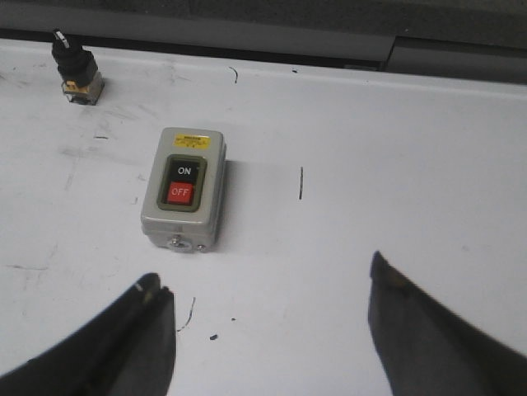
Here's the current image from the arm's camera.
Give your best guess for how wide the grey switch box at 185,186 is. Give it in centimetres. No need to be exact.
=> ~6 centimetres
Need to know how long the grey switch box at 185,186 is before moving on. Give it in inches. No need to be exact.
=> ~4 inches
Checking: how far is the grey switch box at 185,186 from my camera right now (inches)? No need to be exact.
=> ~13 inches
